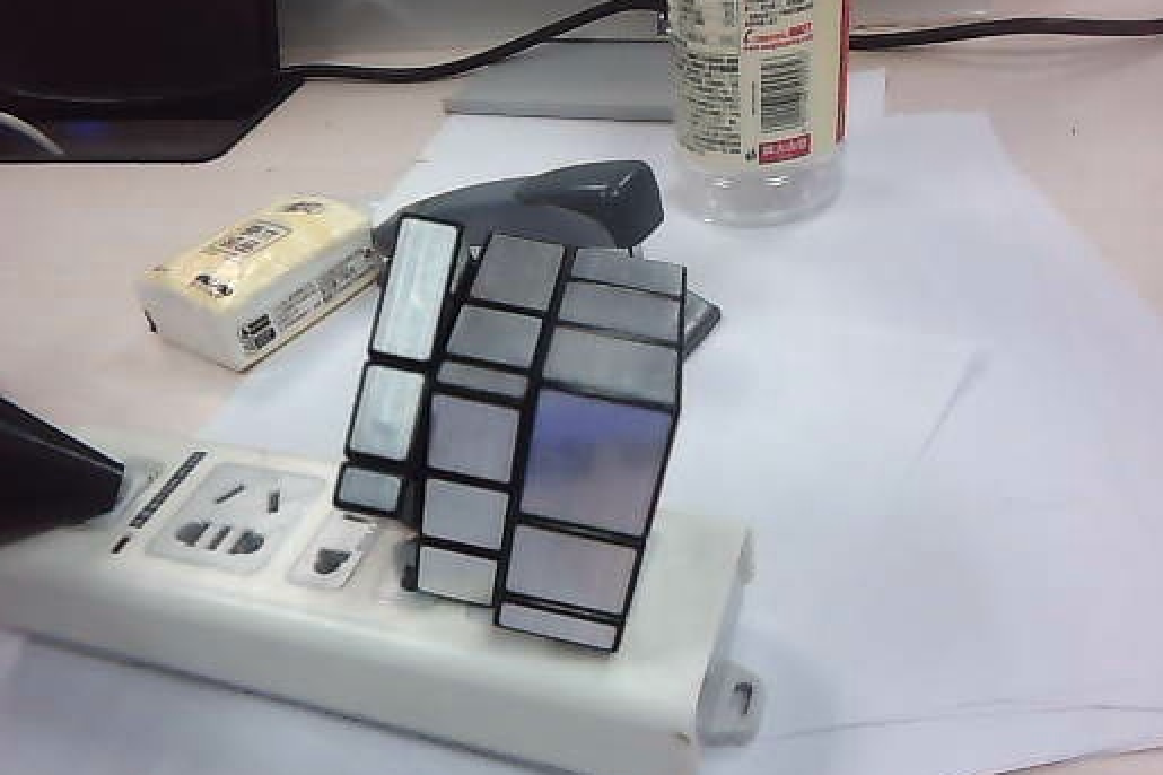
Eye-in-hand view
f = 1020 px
**Question:** Quick one: tapping the small cream packet located at (258, 272) to move it farther from the grey stapler. left or right side, as seen in the image? Answer in JSON.
**Answer:** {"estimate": "right"}

**Question:** If the strip were shoved straight away from the grey stapler, which way would it slide in the camera's view, right or left? Answer in JSON.
**Answer:** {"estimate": "left"}

**Question:** In pixel coordinates with the origin at the top-left and y increasing downward, which has the larger y value: the strip or the small cream packet located at (258, 272)? Answer in JSON.
**Answer:** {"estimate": "the strip"}

**Question:** Would the lens need a shorter focus distance for the strip than for the small cream packet located at (258, 272)? Answer in JSON.
**Answer:** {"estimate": "yes"}

